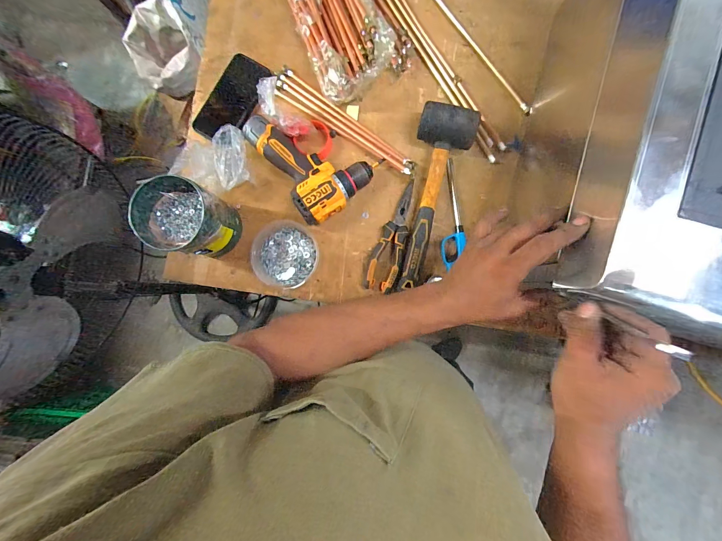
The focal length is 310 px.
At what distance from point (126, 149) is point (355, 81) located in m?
1.419

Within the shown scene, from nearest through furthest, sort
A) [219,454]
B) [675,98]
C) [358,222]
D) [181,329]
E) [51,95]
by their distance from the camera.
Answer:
[219,454] < [675,98] < [358,222] < [51,95] < [181,329]

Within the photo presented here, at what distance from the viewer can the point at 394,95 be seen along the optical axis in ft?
1.820

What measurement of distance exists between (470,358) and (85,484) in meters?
1.345

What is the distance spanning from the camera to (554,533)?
0.293m

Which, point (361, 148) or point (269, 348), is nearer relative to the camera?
point (269, 348)

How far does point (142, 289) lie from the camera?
0.895 metres

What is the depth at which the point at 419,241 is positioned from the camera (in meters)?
0.516

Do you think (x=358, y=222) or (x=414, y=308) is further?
(x=358, y=222)

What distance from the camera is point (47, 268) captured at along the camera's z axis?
1.796ft

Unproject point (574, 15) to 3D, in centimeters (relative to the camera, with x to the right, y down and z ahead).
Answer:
(34.0, -40.6, 48.6)

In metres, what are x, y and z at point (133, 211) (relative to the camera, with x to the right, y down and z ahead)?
(-0.328, -0.086, 0.441)

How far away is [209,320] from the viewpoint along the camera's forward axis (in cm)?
131.9

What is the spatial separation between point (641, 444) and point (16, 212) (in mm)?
2845

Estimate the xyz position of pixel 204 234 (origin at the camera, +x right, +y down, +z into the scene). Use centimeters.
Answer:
(-23.1, -5.4, 44.9)

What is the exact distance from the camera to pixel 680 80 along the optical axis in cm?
24.0

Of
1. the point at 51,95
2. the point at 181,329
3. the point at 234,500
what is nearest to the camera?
the point at 234,500

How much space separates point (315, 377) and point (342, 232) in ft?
0.950

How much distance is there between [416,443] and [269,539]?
12.3cm

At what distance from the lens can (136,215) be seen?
0.443 m

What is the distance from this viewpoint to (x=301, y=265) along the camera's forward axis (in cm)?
54.1

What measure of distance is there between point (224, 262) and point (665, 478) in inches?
74.57

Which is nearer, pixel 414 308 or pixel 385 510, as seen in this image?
pixel 385 510
